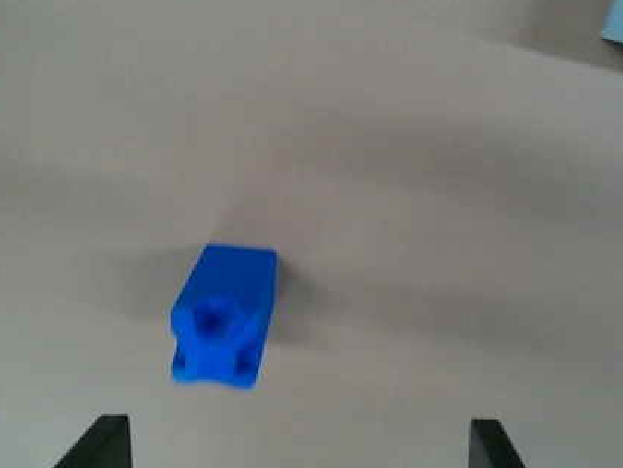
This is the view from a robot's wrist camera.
Input: Can you see if the small bright-blue plastic block at [222, 309] is left of the fingertips? Write 1 for yes and 0 for no.
Output: 1
Input: How far forward along the approach axis does the small bright-blue plastic block at [222, 309] sit relative to the gripper's fingertips (centimetres)?
Output: 14.7
